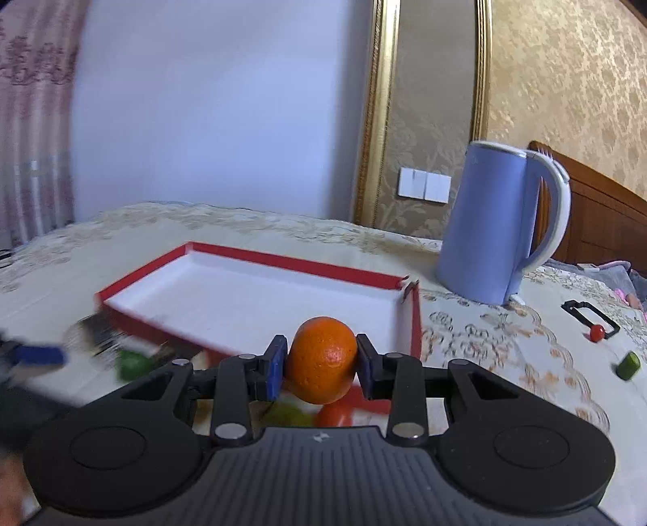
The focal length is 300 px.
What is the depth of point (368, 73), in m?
0.776
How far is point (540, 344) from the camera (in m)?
0.306
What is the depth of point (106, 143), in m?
0.912
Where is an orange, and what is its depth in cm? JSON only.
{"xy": [322, 360], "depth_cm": 11.6}
